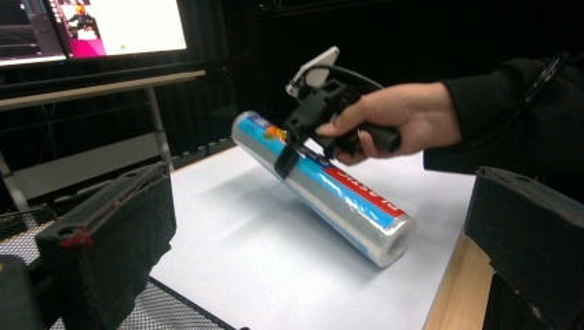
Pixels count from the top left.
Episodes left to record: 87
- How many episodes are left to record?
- There are 87 episodes left to record.
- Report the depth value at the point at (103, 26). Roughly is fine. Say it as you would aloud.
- Five feet.
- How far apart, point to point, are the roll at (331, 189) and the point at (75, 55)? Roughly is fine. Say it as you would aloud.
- Six feet.
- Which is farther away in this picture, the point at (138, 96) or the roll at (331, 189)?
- The point at (138, 96).
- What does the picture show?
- A hand holding a black gripper device grasps a plastic-wrapped roll with a blue and red label over a white tabletop.
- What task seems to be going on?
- Picking up or placing a wrapped roll
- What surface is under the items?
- They are over a white tabletop with a wooden edge.
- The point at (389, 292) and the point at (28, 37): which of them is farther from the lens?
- The point at (28, 37).
